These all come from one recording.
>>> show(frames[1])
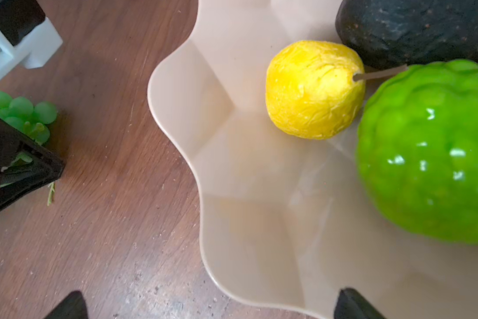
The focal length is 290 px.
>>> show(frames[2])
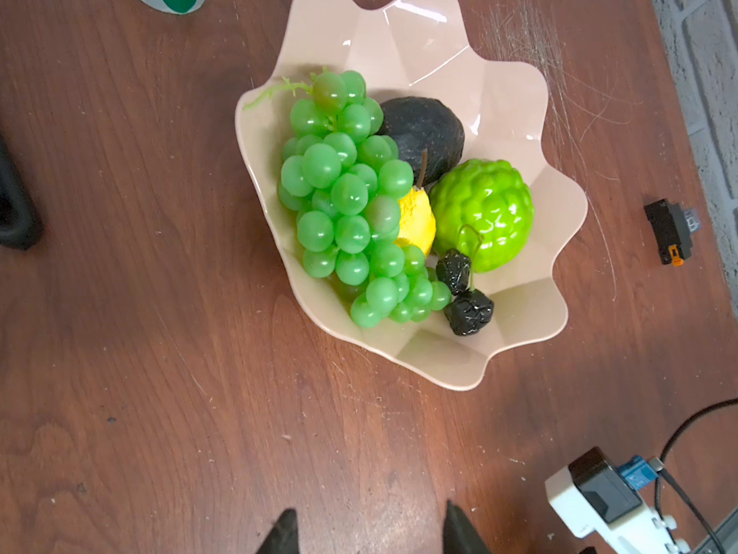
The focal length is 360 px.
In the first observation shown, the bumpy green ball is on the right.
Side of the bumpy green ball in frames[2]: right.
